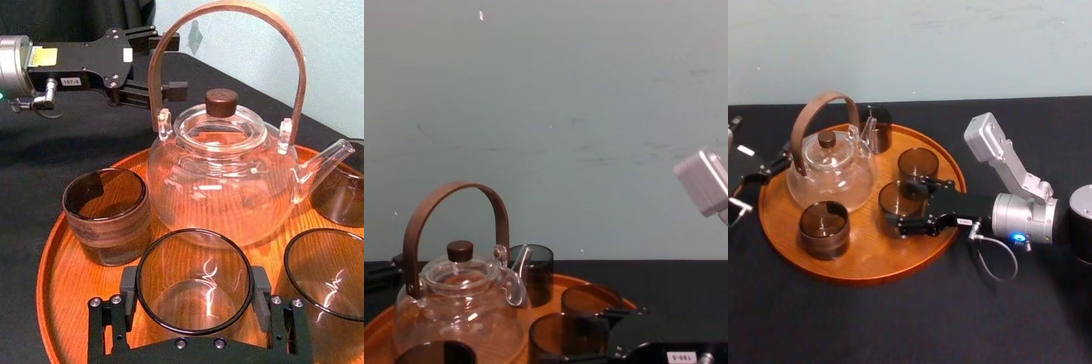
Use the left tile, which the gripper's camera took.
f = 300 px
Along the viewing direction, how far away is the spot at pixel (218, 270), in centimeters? 19.7
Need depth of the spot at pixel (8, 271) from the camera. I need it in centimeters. 26.6
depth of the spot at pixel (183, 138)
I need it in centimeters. 24.8
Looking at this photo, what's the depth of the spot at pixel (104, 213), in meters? 0.294
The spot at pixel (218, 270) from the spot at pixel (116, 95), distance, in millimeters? 187
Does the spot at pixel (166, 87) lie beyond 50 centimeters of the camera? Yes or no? No.
